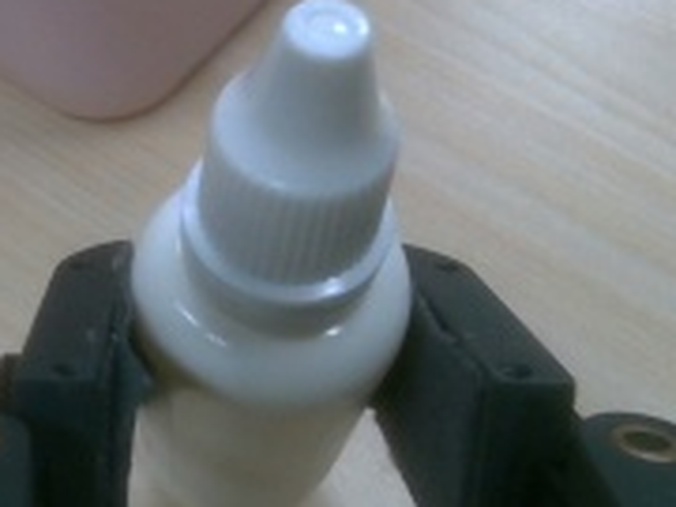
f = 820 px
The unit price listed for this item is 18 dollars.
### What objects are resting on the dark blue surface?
The surface is pale wood-coloured, not dark blue.

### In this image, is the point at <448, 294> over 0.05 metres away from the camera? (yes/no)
Yes.

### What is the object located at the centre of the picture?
It is a white bottle with a tapered cap.

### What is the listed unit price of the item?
The listed unit price is 18 dollars.

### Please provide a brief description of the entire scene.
A white bottle with a ridged, tapering cap stands between two dark gripper jaws. Beneath it is a pale surface with a wood grain. Part of a pink object with a rounded corner is visible at the upper left.

